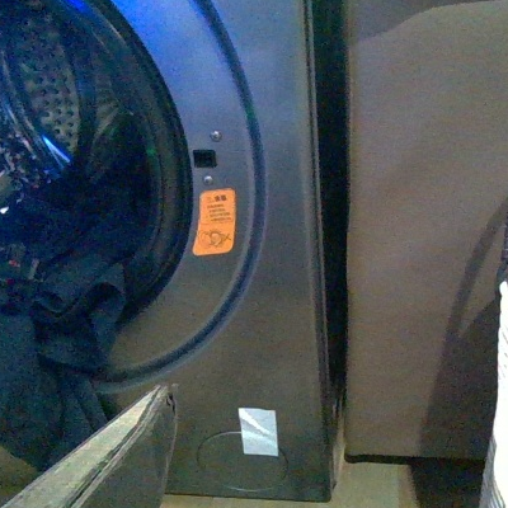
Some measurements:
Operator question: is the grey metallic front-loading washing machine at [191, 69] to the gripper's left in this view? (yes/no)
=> Yes
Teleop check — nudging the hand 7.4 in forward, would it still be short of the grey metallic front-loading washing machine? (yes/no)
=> Yes
